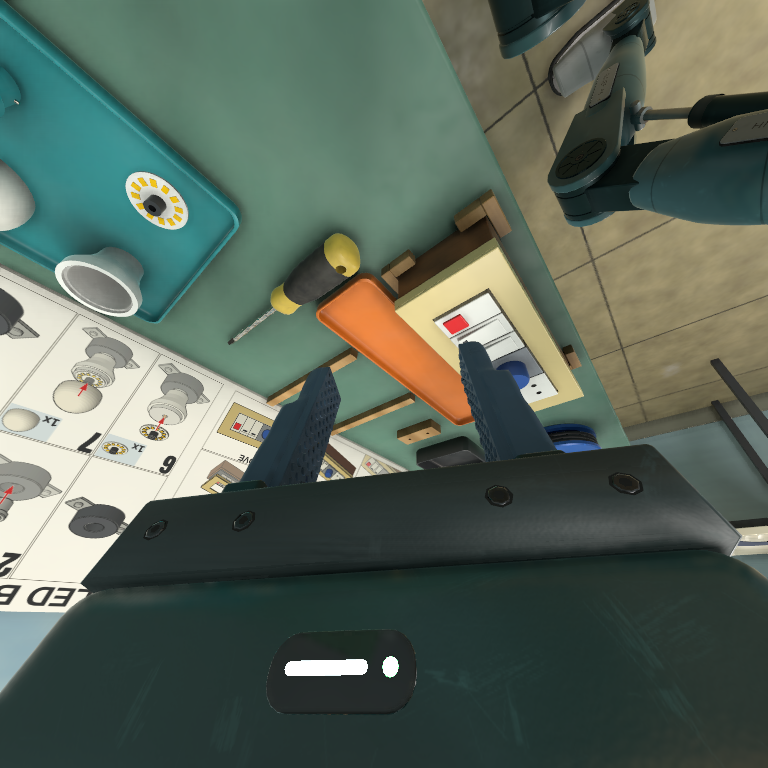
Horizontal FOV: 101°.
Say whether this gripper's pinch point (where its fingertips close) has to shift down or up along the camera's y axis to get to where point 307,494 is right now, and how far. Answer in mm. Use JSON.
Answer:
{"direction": "down", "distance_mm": 29}

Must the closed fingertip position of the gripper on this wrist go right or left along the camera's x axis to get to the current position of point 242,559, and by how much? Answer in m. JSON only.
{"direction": "left", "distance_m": 0.031}

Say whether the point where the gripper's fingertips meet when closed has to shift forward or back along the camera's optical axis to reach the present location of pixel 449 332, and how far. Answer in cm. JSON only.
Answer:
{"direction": "forward", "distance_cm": 12.2}

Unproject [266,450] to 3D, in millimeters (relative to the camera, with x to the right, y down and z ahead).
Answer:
(-39, 22, 104)

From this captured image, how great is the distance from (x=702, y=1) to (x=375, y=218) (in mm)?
1039

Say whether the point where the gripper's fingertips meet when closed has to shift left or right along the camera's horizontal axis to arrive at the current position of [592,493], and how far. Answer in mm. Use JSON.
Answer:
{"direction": "right", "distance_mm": 29}

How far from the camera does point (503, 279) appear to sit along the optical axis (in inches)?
9.21

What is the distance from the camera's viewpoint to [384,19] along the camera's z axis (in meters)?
0.17

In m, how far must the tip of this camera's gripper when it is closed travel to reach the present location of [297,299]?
0.18

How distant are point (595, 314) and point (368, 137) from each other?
4.808 ft

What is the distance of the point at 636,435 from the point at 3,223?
2700 millimetres

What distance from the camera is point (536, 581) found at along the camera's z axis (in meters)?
0.04

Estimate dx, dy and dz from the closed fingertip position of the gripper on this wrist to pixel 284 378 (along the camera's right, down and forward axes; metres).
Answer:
(-0.143, -0.002, 0.280)

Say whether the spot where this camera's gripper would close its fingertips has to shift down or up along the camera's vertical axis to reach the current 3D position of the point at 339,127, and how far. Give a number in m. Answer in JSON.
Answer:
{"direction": "up", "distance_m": 0.164}

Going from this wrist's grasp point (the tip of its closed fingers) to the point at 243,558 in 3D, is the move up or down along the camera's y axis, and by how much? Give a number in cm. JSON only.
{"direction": "down", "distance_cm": 3.7}

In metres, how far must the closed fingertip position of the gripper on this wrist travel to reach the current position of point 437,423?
0.39

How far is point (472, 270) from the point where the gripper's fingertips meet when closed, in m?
0.12

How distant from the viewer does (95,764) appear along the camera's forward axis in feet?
0.12

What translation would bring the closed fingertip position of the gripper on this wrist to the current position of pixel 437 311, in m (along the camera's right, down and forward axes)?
(0.038, -0.055, 0.107)

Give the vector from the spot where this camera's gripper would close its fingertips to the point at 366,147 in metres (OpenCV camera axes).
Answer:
(-0.018, -0.157, 0.064)
